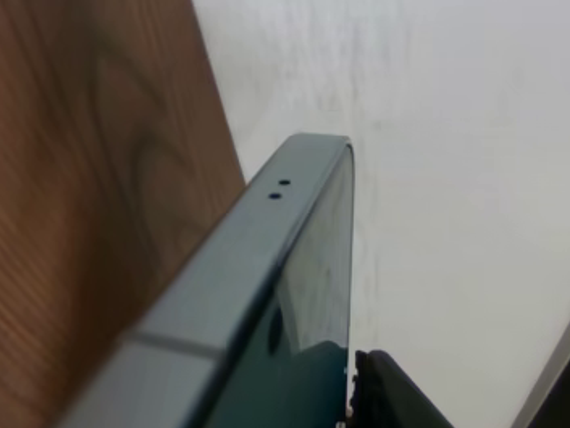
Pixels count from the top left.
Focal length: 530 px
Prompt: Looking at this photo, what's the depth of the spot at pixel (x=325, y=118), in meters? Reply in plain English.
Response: In this image, the depth of the spot at pixel (x=325, y=118) is roughly 0.470 m.

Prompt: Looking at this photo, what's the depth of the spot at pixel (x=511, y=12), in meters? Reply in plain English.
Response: In this image, the depth of the spot at pixel (x=511, y=12) is roughly 0.323 m.

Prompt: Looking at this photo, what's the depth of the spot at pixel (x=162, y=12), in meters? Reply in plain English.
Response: In this image, the depth of the spot at pixel (x=162, y=12) is roughly 0.401 m.

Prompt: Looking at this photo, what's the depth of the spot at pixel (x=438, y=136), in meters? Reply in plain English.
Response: In this image, the depth of the spot at pixel (x=438, y=136) is roughly 0.425 m.

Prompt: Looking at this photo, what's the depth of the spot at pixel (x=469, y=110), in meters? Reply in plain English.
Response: In this image, the depth of the spot at pixel (x=469, y=110) is roughly 0.394 m.

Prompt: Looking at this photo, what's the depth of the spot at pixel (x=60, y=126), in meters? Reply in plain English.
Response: In this image, the depth of the spot at pixel (x=60, y=126) is roughly 0.350 m.

